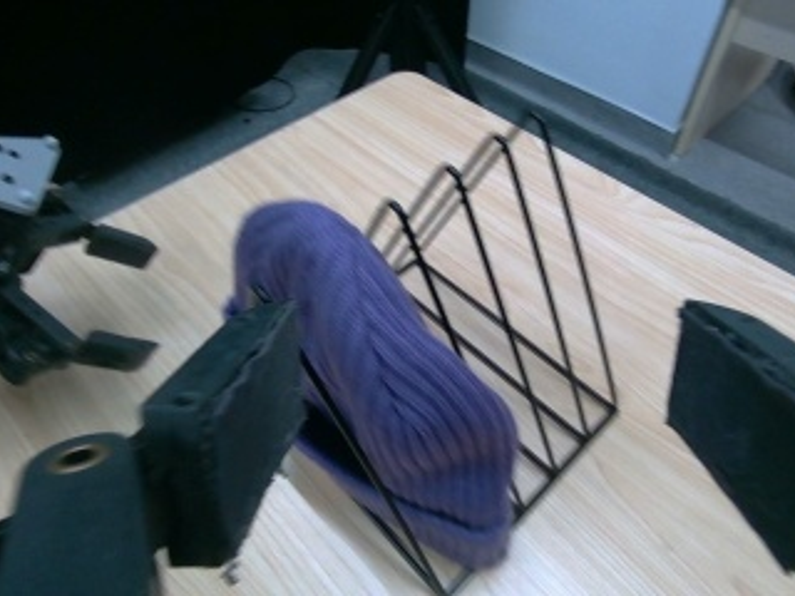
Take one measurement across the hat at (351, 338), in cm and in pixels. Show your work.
Physical size ≈ 18.9 cm
Edge pixels: (249, 214), (510, 530)
Size in the image = sqrt((510 - 249)^2 + (530 - 214)^2) = 410 px
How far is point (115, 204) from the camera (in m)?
1.380
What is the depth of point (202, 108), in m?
1.520
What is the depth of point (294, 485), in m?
0.323
